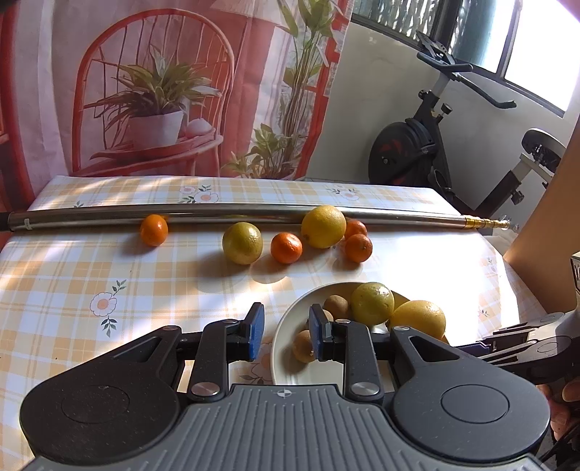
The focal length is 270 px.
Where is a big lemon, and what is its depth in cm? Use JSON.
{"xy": [325, 223], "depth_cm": 33.9}
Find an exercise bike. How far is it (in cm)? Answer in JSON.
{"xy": [407, 153], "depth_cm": 118.6}
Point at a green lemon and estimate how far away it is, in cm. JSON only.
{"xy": [371, 300], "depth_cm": 25.7}
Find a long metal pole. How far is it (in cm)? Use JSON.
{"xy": [226, 213], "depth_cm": 35.0}
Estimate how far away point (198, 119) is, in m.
0.62
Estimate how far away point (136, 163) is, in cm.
55.3
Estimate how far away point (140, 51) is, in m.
0.39
